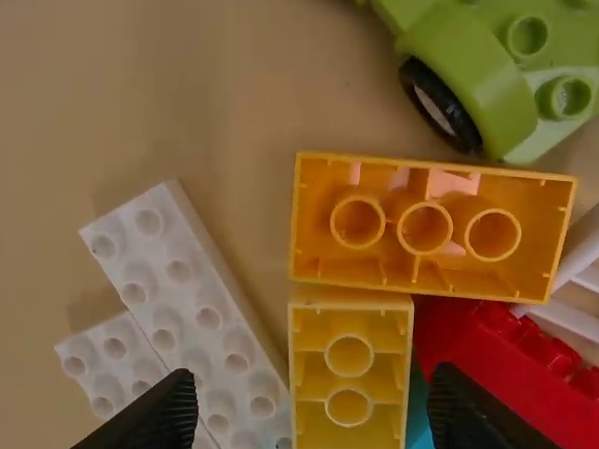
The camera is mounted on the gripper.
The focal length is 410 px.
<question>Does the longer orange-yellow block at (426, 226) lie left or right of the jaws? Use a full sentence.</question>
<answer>Aligning the TCP with the longer orange-yellow block at (426, 226) requires a shift to the right.</answer>
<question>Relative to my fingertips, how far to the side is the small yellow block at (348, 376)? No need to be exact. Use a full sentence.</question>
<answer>I need to move sideways to line up with the small yellow block at (348, 376), and the move is 1 centimetre right.</answer>
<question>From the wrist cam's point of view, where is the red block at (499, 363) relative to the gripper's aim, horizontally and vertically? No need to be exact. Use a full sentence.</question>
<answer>Lining the jaws up with the red block at (499, 363) requires a translation of 5 centimetres right and 0 centimetres up.</answer>
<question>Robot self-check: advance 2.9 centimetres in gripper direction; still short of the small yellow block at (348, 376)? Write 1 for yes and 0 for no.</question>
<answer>0</answer>
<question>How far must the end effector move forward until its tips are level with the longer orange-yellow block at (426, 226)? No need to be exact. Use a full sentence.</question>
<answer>Along where the gripper points, the separation between its tips and the longer orange-yellow block at (426, 226) is 2 centimetres.</answer>
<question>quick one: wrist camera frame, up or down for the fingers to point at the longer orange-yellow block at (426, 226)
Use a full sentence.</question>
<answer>In my own camera frame, to point at the longer orange-yellow block at (426, 226) I have to go up.</answer>
